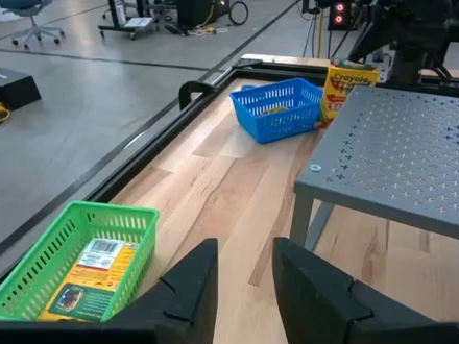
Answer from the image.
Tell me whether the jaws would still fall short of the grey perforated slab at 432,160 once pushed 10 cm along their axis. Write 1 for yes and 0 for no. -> 1
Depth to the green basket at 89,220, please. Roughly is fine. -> Somewhere near 40 cm.
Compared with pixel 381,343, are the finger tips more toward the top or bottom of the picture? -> The finger tips are closer to the top edge than pixel 381,343.
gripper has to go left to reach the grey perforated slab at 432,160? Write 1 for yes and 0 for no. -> 0
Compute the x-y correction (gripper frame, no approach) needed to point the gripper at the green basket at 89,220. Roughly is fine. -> Move the gripper 16 cm to the left and 11 cm down.
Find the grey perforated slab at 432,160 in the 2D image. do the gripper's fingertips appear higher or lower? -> In the 2D image, the gripper's fingertips appear lower than the grey perforated slab at 432,160.
